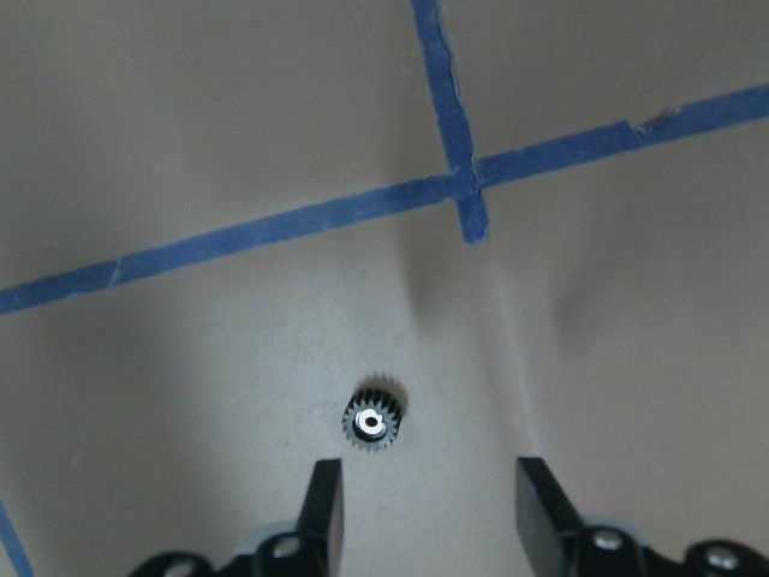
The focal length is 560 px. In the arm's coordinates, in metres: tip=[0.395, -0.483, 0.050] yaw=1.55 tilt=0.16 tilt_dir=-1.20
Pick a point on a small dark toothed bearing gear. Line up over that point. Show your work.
Small dark toothed bearing gear: pixel (373, 414)
Spot straight below the gripper: (439, 412)
Gap right in the picture ~ -0.025 m
Gap up in the picture ~ -0.001 m
Picture right, in the arm's axes = (cos(yaw), sin(yaw)) = (cos(1.55), sin(1.55)) = (0.021, 1.000)
Picture up, in the arm's axes = (-sin(yaw), cos(yaw)) = (-1.000, 0.021)
Move = gap right * picture right + gap up * picture up = -0.025 * (0.021, 1.000) + (-0.001) * (-1.000, 0.021) = (0.000, -0.025) m
Goal = tip + move = (0.395, -0.483) + (0.000, -0.025) = (0.395, -0.508) m
Distance to move = sqrt(0.000**2 + (-0.025)**2) = 0.025 m
Lined up before moving (within 0.02 m)? 0.025 >= 0.02, so no
